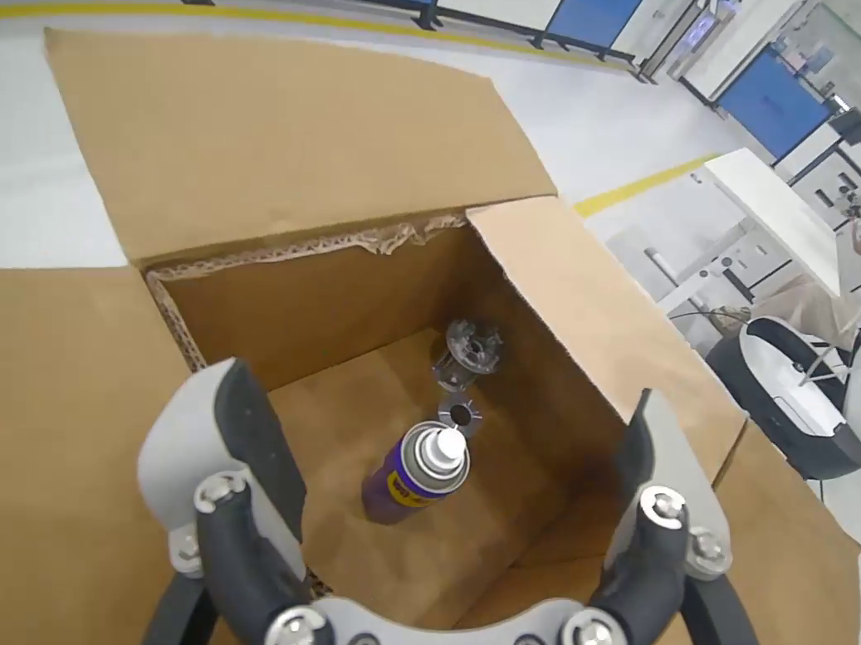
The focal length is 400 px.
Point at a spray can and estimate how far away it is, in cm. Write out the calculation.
Position in the image: (428, 464)
Opposite edges: (397, 443), (430, 503)
Size in the image = √((430 - 397)² + (503 - 443)²) = 68 px
True size ≈ 3.9 cm
Distance from the camera = focal length × true size / size in the image = 400 × 3.9 / 68 = 22.9 cm
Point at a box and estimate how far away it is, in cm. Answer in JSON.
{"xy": [306, 208], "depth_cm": 19.2}
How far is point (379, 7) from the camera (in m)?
2.42
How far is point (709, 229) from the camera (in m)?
3.10
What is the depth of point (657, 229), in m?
2.68
